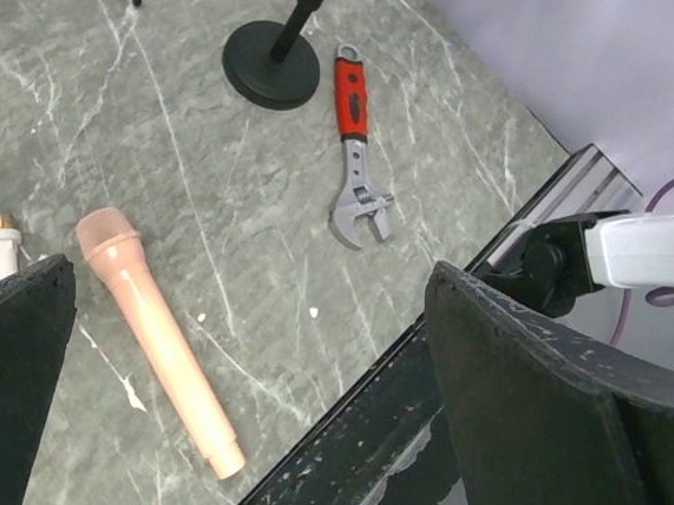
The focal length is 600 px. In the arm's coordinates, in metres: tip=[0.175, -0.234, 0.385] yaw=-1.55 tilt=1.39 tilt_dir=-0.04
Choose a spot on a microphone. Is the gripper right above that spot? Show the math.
Microphone: pixel (110, 240)
Going straight down, the gripper lands at: (99, 434)
Error right in the image ≈ -0.017 m
Error up in the image ≈ 0.138 m
Image right, in the arm's axes = (cos(yaw), sin(yaw)) = (cos(-1.55), sin(-1.55)) = (0.021, -1.000)
Image up, in the arm's axes = (-sin(yaw), cos(yaw)) = (1.000, 0.021)
Move = error right × image right + error up × image up = -0.017 × (0.021, -1.000) + 0.138 × (1.000, 0.021) = (0.138, 0.020) m
New position = tip + move = (0.175, -0.234) + (0.138, 0.020) = (0.313, -0.214) m
Distance to move = √(0.138² + 0.020²) = 0.139 m
Lined up (within 0.02 m)? 0.139 ≥ 0.02, so no
